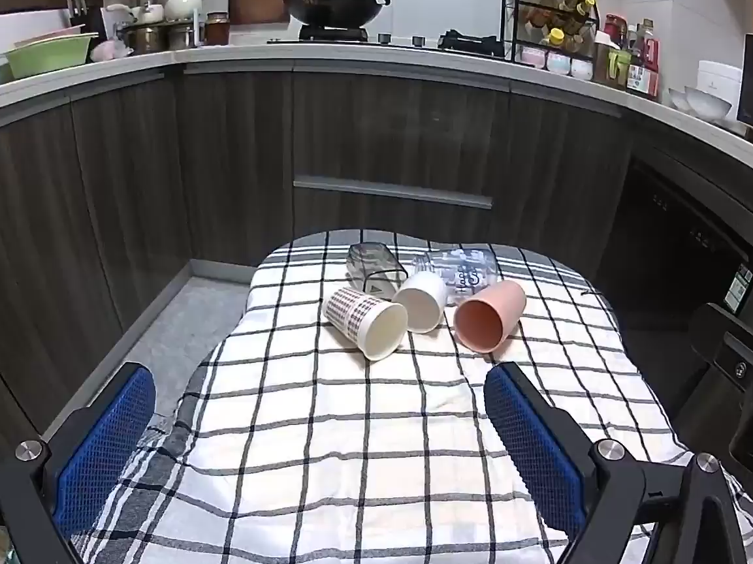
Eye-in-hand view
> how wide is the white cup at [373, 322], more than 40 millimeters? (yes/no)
yes
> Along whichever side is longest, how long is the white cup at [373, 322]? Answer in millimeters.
It measures roughly 102 millimeters.
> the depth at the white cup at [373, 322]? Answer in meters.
It's roughly 0.439 meters from the lens.
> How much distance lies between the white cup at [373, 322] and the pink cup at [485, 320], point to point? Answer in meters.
Around 0.168 meters, point to point.
